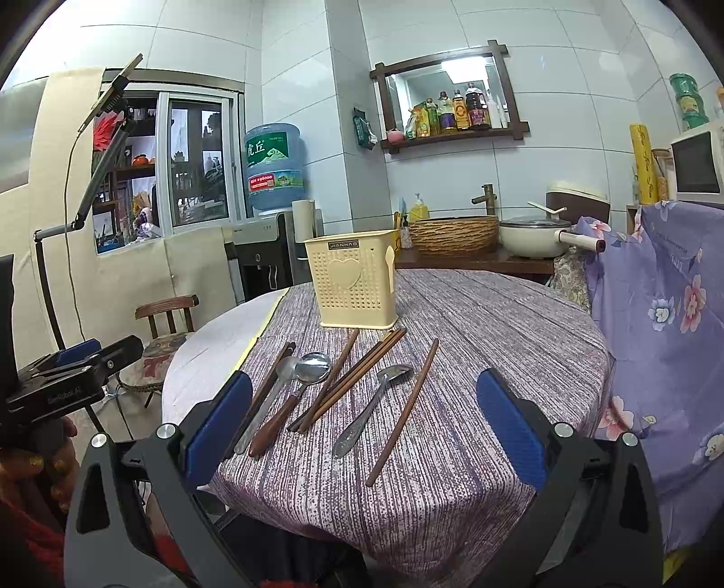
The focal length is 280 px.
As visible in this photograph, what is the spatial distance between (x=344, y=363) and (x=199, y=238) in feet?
3.326

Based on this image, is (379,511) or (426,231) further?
(426,231)

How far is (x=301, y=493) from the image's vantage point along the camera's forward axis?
16.1cm

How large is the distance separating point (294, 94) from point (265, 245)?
2.615 feet

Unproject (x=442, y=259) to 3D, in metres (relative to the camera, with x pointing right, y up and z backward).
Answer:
(0.289, 0.118, -0.978)

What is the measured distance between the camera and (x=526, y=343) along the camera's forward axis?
330 mm

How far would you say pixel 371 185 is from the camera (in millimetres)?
1283

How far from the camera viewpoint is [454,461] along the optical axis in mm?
176

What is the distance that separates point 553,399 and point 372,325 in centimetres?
30.3

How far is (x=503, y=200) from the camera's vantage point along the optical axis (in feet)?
3.801

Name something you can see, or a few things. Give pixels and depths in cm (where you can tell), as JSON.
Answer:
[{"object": "cream perforated utensil holder", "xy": [355, 285], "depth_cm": 44.4}, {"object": "floral cloth", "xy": [665, 325]}, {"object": "wooden-handled spoon", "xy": [294, 398], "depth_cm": 27.5}, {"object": "metal spoon", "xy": [354, 433], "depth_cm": 22.6}, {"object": "pot", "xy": [536, 235], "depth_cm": 74.9}]

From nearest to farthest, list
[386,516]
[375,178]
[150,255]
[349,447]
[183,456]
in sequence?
[183,456]
[386,516]
[349,447]
[150,255]
[375,178]

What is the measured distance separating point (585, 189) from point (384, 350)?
1.079 metres

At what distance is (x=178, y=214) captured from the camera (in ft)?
3.213

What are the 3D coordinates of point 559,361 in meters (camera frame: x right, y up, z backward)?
(0.240, -0.084, -0.270)

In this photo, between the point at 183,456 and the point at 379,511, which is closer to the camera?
the point at 183,456

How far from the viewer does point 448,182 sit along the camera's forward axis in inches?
50.14

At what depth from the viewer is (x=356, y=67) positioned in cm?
111.5
